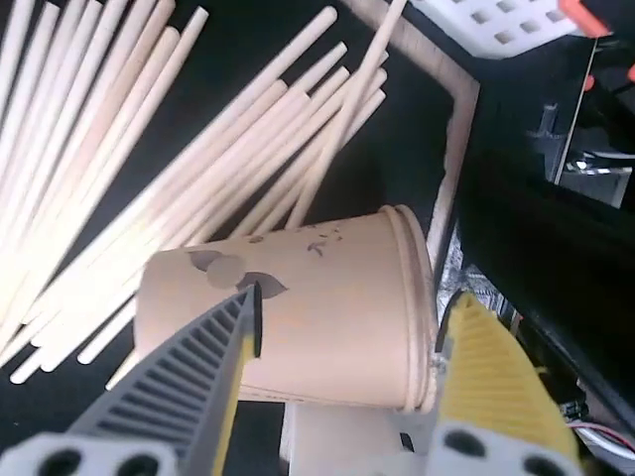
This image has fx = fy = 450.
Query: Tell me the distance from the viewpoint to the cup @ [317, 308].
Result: 14cm
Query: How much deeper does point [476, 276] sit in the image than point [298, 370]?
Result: 7cm
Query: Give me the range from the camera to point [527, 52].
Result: 18cm
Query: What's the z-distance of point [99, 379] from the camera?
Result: 23cm
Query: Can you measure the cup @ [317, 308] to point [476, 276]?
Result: 10cm
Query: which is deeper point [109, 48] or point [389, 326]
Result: point [109, 48]
